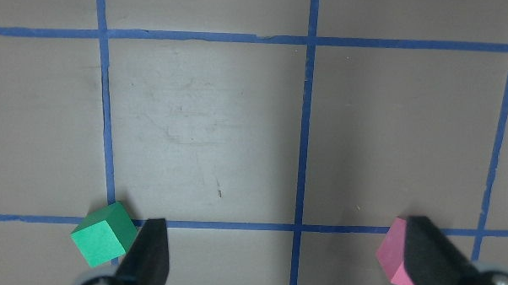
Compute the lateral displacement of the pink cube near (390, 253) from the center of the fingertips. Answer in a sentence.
I need to move sideways to line up with the pink cube near (390, 253), and the move is 14.8 centimeters right.
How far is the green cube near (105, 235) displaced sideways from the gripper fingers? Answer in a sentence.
The off-center distance of the green cube near (105, 235) from the gripper centerline is 19.4 centimeters left.
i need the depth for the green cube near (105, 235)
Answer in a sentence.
The depth of the green cube near (105, 235) is 45.7 centimeters.
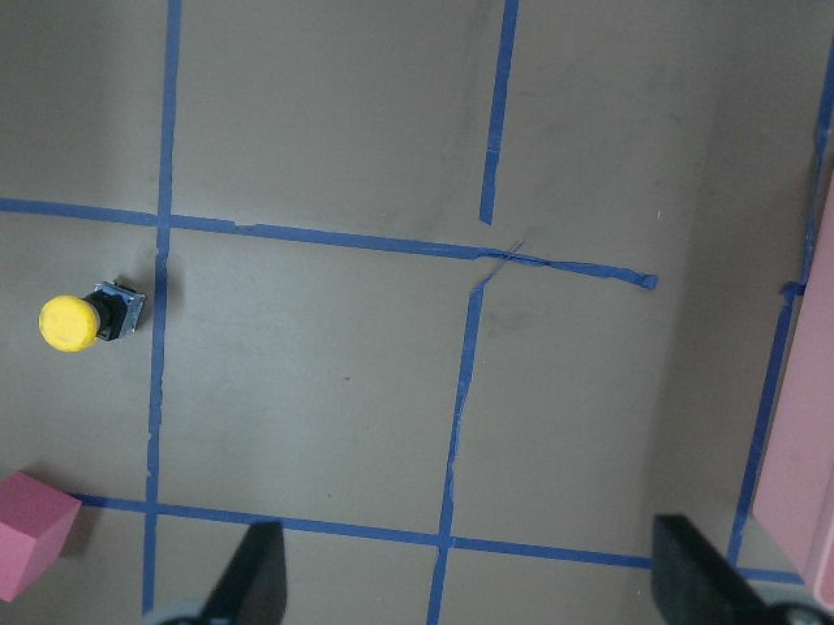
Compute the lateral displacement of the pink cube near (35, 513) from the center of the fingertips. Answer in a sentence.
I need to move sideways to line up with the pink cube near (35, 513), and the move is 31.1 centimeters left.
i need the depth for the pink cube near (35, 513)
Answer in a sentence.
The depth of the pink cube near (35, 513) is 46.5 centimeters.
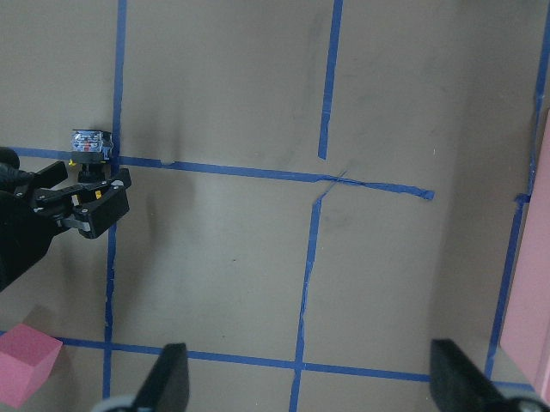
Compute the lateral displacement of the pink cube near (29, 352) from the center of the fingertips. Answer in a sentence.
I need to move sideways to line up with the pink cube near (29, 352), and the move is 30.7 centimeters left.
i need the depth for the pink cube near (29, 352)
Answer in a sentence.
The depth of the pink cube near (29, 352) is 46.9 centimeters.
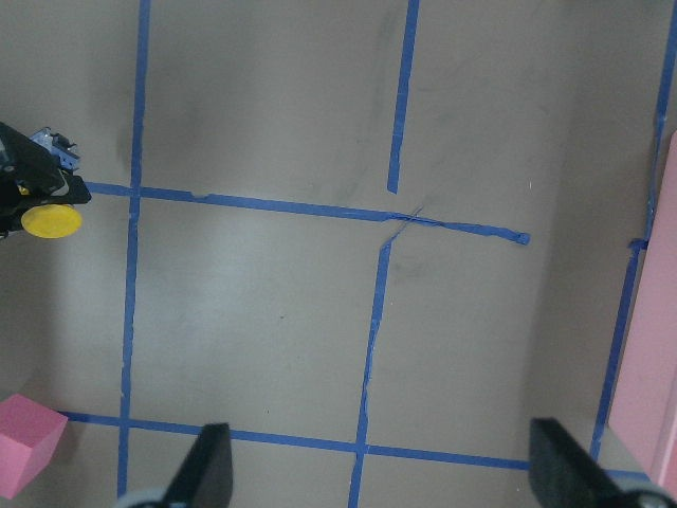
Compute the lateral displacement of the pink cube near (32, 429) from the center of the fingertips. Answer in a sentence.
I need to move sideways to line up with the pink cube near (32, 429), and the move is 31.0 centimeters left.
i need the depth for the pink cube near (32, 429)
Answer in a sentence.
The depth of the pink cube near (32, 429) is 46.7 centimeters.
